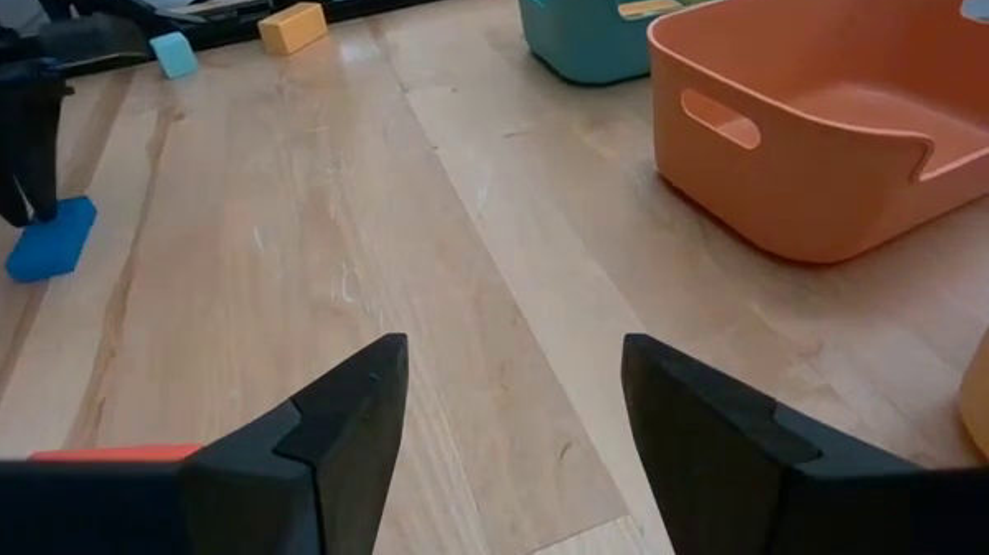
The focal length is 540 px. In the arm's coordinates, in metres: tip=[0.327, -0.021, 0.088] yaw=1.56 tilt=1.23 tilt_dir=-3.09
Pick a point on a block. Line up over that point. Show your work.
Block: pixel (53, 237)
Where the gripper would land: (545, 544)
Error right in the image ≈ -0.264 m
Error up in the image ≈ 0.170 m
Image right, in the arm's axes = (cos(yaw), sin(yaw)) = (cos(1.56), sin(1.56)) = (0.011, 1.000)
Image up, in the arm's axes = (-sin(yaw), cos(yaw)) = (-1.000, 0.011)
Move = error right * image right + error up * image up = -0.264 * (0.011, 1.000) + 0.170 * (-1.000, 0.011) = (-0.173, -0.262) m
Target = tip + move = (0.327, -0.021) + (-0.173, -0.262) = (0.154, -0.283) m
Length of the move = sqrt((-0.173)^2 + (-0.262)^2) = 0.314 m
Already lined up (within 0.02 m)? 0.314 >= 0.02, so no
